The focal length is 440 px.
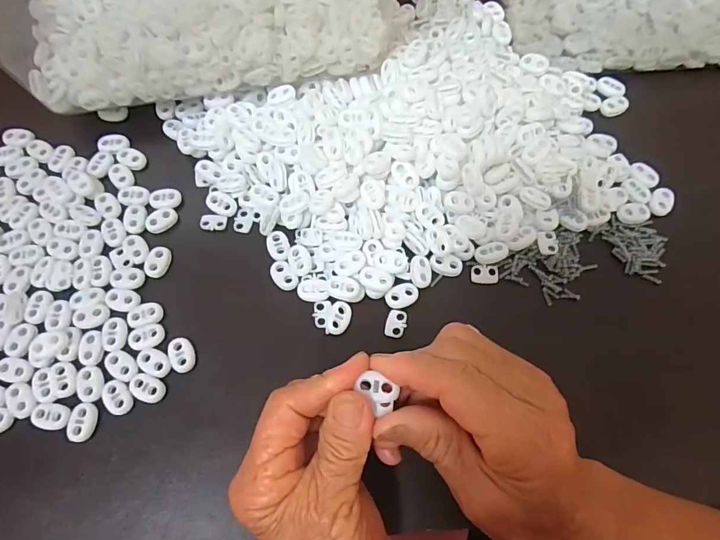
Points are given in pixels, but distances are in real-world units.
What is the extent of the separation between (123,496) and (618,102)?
0.447 meters

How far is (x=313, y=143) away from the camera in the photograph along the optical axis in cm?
31.4

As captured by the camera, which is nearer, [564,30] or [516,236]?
[516,236]

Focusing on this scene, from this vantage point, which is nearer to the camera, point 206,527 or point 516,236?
point 206,527

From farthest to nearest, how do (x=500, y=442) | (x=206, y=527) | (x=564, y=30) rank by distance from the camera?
(x=564, y=30) → (x=206, y=527) → (x=500, y=442)

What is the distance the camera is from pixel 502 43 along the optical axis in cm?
36.8

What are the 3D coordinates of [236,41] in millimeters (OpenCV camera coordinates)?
(-85, -156, 311)

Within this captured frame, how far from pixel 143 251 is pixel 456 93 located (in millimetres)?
245

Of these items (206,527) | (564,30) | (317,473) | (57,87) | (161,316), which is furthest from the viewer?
(564,30)

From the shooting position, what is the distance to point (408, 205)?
11.96 inches

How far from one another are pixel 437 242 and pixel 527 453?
0.163 m

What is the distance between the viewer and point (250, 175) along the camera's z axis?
32.1 cm

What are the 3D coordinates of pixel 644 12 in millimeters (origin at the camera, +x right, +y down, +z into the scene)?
(237, -214, 384)

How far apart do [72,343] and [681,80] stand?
1.682 ft

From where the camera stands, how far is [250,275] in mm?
298

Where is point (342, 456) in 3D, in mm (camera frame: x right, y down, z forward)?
(-8, 84, 192)

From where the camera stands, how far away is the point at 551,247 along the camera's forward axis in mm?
302

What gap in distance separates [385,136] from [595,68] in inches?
8.03

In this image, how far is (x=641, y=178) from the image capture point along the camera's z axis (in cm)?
33.3

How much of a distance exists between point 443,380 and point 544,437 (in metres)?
0.043

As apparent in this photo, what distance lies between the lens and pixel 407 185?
12.11 inches

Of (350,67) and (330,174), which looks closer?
(330,174)

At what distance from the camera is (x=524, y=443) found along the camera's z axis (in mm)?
164
